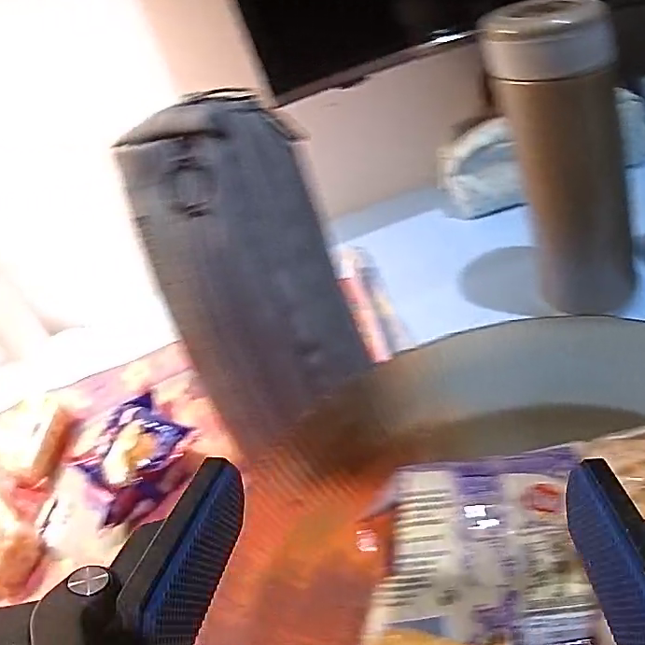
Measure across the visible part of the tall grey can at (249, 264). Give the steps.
Real size ≈ 8.4 cm
Opposite edges: (162, 298), (325, 236)
Size in pixels = √((325 - 162)² + (298 - 236)²) = 174 px
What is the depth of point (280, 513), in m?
0.23
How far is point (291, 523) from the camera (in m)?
0.23
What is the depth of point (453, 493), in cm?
22.3
